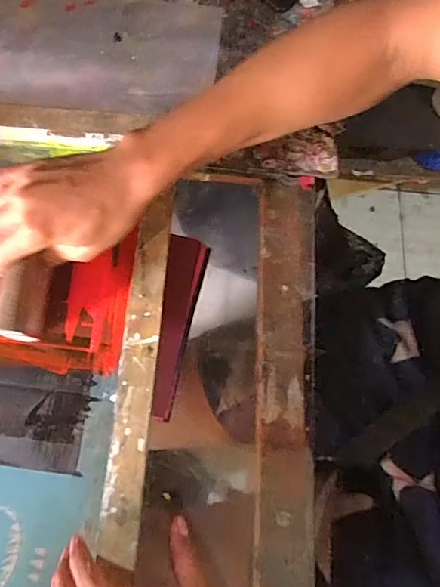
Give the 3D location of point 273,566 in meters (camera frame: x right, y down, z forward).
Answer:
(0.036, 0.206, 0.422)

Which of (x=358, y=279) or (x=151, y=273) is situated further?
(x=358, y=279)

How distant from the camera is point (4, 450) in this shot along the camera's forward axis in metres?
0.40

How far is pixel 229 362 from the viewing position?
51.0 centimetres

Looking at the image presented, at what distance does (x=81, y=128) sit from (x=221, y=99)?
0.17 metres

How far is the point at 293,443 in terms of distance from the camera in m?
0.45

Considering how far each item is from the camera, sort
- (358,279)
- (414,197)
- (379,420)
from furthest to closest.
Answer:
(414,197), (358,279), (379,420)

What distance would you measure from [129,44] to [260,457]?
38.5 cm

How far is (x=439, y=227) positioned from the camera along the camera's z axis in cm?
118.5

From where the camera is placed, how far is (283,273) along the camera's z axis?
0.47 metres

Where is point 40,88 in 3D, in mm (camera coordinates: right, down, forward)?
(-178, -203, 411)

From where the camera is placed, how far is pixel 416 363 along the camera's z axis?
1.551 ft

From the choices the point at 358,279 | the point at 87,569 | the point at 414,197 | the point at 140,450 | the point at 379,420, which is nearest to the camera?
the point at 87,569

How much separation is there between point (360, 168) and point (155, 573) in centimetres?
85.2

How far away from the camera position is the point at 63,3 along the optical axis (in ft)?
1.28

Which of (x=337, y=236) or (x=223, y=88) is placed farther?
(x=337, y=236)

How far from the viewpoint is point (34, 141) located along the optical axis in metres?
0.44

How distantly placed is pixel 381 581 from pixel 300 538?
0.319 feet

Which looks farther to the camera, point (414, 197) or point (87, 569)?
point (414, 197)

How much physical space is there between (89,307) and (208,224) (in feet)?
2.11

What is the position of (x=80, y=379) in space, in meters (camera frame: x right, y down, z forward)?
(-0.126, 0.073, 0.418)

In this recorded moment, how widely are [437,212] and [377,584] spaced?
3.010 feet

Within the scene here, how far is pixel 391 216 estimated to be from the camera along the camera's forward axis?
1.18 meters
